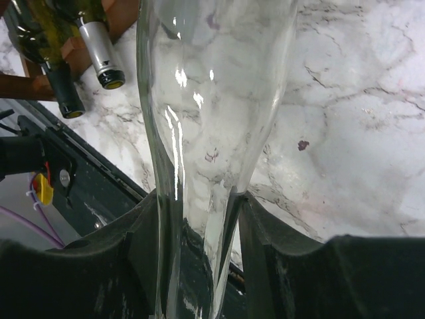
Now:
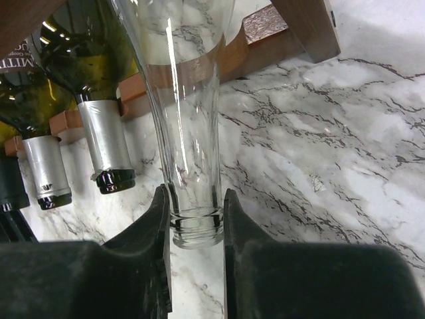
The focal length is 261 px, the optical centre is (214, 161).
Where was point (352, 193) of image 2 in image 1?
out of view
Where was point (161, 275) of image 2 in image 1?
on the gripper
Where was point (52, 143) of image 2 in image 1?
[104, 29]
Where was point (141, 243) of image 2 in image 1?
on the gripper
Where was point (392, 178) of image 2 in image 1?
out of view
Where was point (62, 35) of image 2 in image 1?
out of view
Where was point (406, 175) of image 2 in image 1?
out of view
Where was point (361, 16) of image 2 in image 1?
out of view
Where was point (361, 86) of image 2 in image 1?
out of view
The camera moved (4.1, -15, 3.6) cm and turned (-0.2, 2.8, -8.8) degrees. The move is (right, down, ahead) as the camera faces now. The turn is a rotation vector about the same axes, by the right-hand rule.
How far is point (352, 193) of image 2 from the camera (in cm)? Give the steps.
Same point in image 1: out of view, so can't triangulate
Depth ≈ 14.3 cm
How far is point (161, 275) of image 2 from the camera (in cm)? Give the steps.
Same point in image 1: it moves with the camera, so can't triangulate
Depth ≈ 8.2 cm
